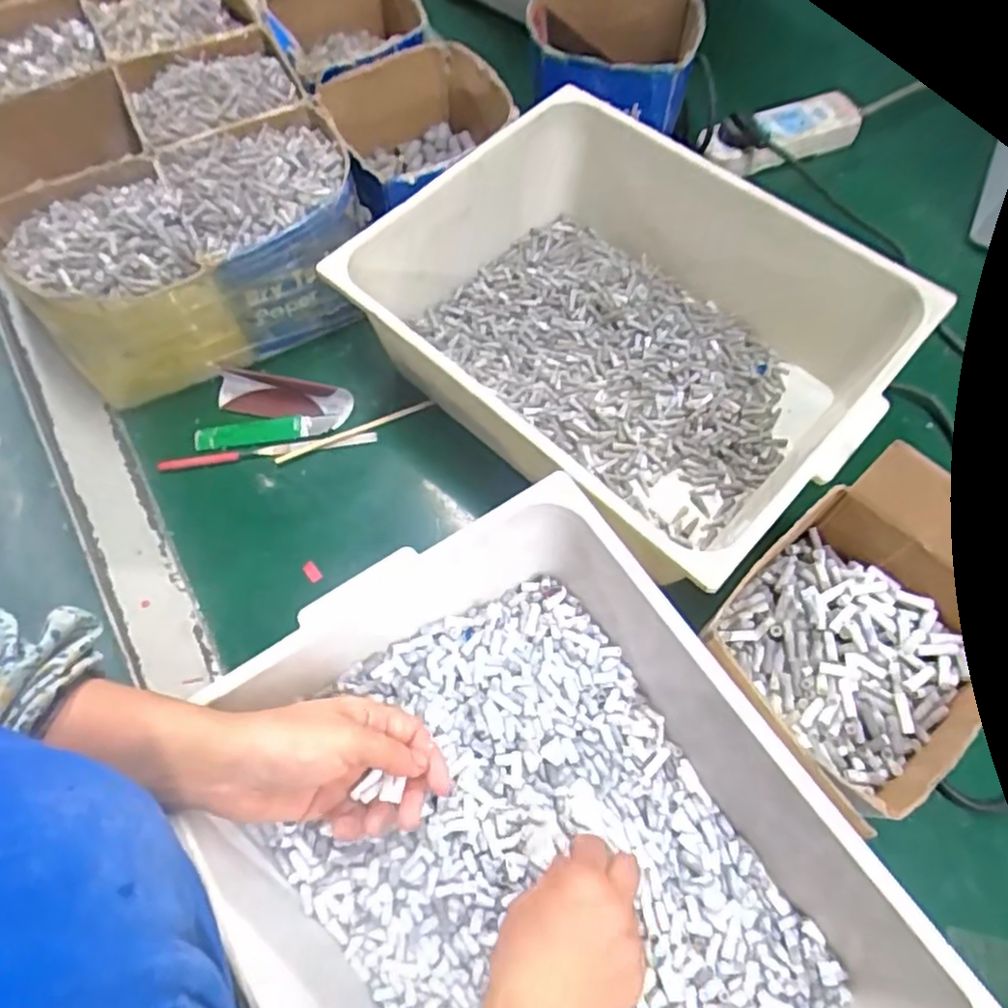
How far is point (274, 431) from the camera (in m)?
0.56
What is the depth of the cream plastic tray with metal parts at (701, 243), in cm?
51.8
